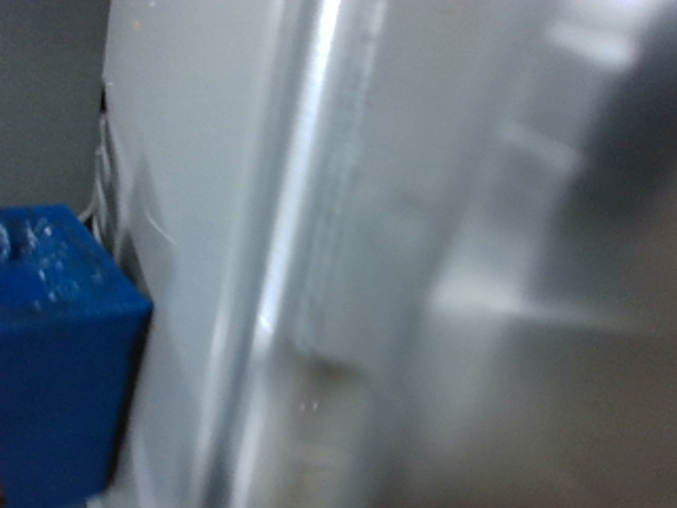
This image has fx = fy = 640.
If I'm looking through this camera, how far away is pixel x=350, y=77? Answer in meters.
0.069 m
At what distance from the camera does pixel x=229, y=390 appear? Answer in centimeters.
8.3 cm
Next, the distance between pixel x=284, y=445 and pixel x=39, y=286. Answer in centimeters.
6.2 cm
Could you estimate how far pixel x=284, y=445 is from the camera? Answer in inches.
3.1 in
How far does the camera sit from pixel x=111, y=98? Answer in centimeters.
19.1 cm
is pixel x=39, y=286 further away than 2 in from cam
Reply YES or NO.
YES
